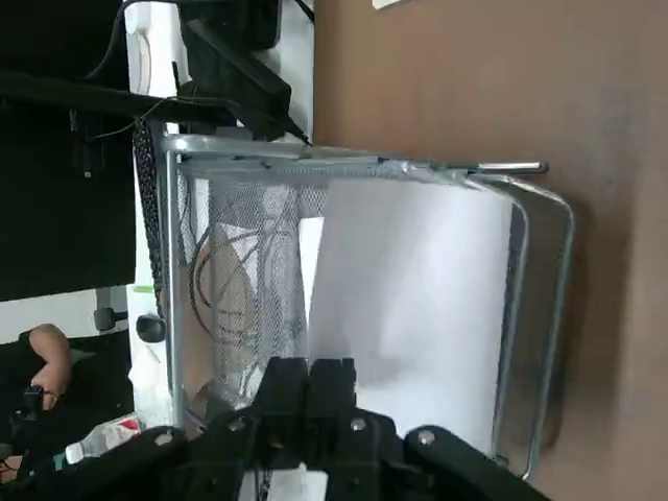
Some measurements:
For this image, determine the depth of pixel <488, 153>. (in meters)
I'd say 0.377 meters.

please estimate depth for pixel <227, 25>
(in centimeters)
Around 54.5 centimeters.

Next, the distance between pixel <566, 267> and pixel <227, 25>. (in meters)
About 0.516 meters apart.

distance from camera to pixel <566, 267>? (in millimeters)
304 millimeters.

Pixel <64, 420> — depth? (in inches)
Pixel <64, 420> sits about 51.9 inches away.

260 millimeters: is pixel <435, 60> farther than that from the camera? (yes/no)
Yes.

